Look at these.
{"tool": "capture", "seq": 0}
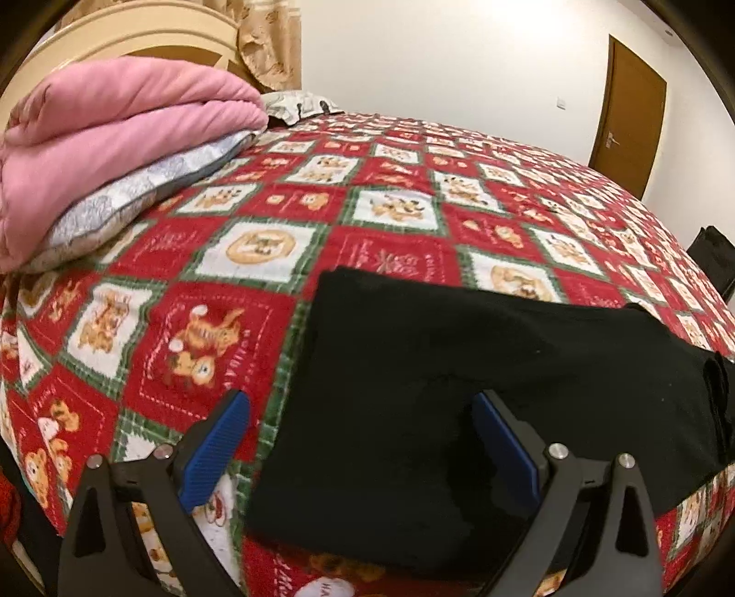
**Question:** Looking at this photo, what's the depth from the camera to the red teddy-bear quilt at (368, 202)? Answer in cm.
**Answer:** 25.6

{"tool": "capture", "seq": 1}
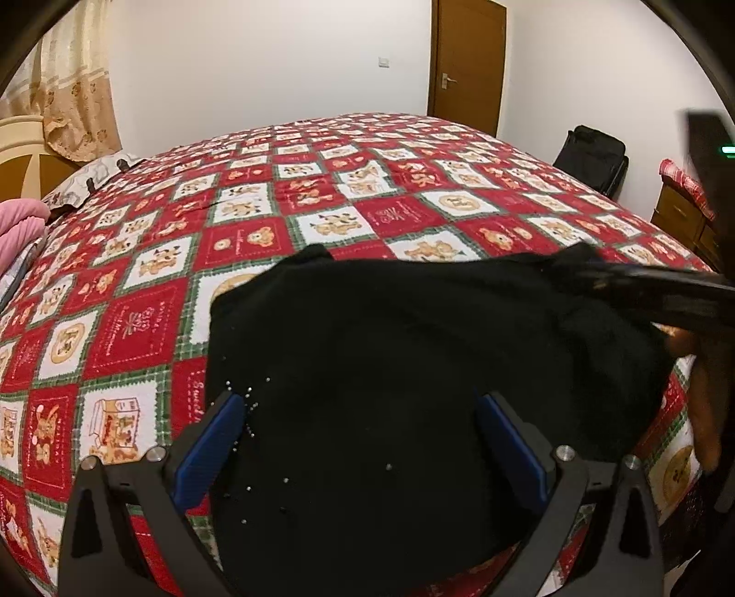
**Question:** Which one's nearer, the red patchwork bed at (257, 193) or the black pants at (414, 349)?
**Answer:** black pants

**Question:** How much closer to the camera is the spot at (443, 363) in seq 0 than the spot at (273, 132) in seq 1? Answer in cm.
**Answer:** 69.2

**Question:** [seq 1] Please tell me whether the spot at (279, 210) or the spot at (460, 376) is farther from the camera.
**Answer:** spot at (279, 210)

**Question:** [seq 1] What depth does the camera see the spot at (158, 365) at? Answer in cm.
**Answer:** 14.8

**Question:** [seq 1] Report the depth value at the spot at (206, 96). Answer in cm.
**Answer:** 133.7

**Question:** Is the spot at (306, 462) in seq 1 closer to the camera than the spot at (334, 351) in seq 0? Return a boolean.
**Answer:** true

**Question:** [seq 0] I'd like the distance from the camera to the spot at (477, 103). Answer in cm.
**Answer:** 153.3

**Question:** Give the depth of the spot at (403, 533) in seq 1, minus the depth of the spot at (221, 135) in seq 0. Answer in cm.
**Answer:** -29.0

